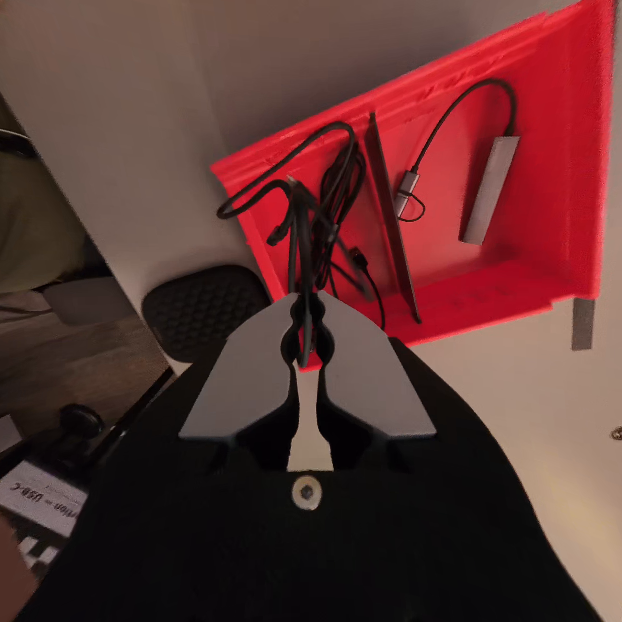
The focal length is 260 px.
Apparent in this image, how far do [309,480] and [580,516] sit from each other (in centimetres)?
82.0

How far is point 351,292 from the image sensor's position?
347 mm

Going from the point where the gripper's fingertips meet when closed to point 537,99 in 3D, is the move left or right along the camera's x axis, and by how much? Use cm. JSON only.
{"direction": "right", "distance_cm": 19.1}

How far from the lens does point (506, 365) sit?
14.89 inches

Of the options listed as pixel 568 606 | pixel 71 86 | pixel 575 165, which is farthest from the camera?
pixel 71 86

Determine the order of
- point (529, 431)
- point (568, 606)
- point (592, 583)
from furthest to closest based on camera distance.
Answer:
point (592, 583) > point (529, 431) > point (568, 606)

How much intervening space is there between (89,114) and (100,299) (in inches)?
13.17

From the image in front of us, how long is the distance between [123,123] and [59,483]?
2.126 ft

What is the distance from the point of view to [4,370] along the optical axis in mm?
1392

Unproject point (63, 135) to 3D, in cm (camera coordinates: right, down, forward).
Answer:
(-28.7, -20.4, 30.3)

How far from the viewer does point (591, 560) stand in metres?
0.58

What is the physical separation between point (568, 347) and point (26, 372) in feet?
7.06

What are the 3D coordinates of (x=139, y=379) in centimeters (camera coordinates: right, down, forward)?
(-90.0, 35.9, 136.7)

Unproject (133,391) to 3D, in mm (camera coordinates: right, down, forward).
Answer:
(-954, 432, 1401)

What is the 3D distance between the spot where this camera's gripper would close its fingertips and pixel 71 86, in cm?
37.7

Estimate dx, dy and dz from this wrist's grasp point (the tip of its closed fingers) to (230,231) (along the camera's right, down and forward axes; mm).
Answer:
(-101, -94, 188)

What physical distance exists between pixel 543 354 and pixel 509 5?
1.284 ft

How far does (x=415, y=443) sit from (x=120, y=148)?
410mm

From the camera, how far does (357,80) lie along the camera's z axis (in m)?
0.26

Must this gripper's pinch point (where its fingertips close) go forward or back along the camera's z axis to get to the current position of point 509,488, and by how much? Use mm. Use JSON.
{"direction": "back", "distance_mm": 91}

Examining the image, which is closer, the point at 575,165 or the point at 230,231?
the point at 575,165

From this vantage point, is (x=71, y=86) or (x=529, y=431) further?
(x=529, y=431)

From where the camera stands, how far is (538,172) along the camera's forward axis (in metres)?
0.24

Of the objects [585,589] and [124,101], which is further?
[585,589]

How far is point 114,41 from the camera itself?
266 mm

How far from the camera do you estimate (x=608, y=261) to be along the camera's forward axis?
31.3 centimetres

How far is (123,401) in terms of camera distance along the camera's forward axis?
143.3 centimetres
